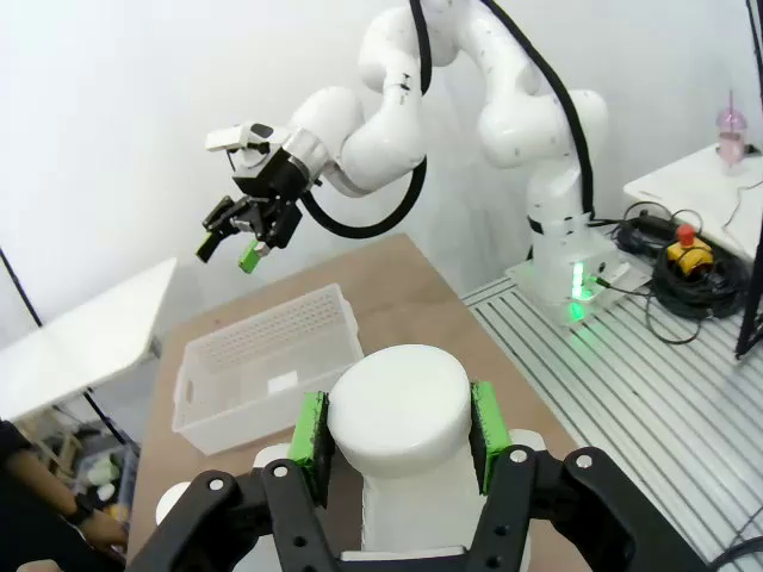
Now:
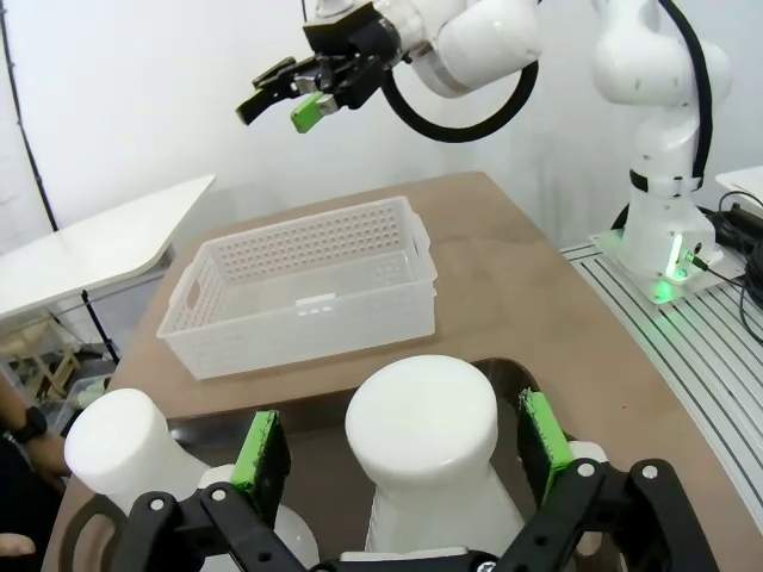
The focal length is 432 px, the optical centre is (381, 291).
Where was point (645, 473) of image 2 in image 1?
on the gripper
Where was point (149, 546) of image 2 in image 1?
on the gripper
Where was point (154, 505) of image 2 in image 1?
on the gripper
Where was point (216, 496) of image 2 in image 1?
on the gripper
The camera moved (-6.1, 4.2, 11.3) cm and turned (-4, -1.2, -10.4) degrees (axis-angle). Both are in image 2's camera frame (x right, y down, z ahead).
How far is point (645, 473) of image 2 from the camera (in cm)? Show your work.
In image 1: it moves with the camera, so can't triangulate
Depth ≈ 9.1 cm
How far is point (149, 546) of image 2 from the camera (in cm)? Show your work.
In image 1: it moves with the camera, so can't triangulate
Depth ≈ 7.7 cm
